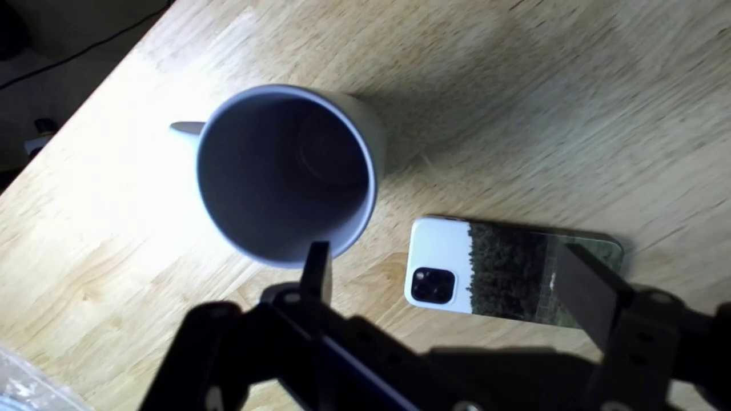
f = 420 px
What's the distance to the point at x=384, y=216 from the camera position in centimetres? Return JSON. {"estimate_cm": 32.1}
What's the distance to the point at x=591, y=394 from the camera position in centimetres? Return JSON. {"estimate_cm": 7.4}
What's the distance to the point at x=571, y=172 from the camera position in centimetres? Return JSON. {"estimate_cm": 29.2}
What's the distance to the point at x=634, y=190 from the camera position in centimetres? Return JSON. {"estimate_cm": 29.0}
What's the distance to the point at x=279, y=28 from the camera position in centimetres? Return JSON. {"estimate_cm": 29.1}
What's the distance to the point at x=592, y=222 from the camera position in centimetres? Return JSON. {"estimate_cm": 30.0}
Work out how far the point at x=545, y=370 is from the camera's viewpoint. [centimetres] Return JSON. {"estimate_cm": 9.1}
